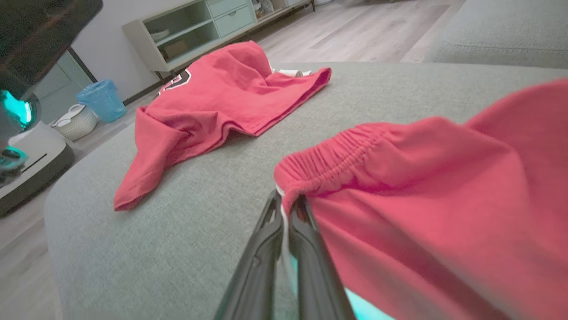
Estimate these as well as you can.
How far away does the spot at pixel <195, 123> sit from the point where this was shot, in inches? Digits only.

9

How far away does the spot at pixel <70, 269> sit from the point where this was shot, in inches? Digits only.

8

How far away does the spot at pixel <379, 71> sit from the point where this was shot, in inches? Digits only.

11

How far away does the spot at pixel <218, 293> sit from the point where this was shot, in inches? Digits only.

5

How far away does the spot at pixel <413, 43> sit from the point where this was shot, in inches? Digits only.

47

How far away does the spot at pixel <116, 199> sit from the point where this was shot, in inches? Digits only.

8

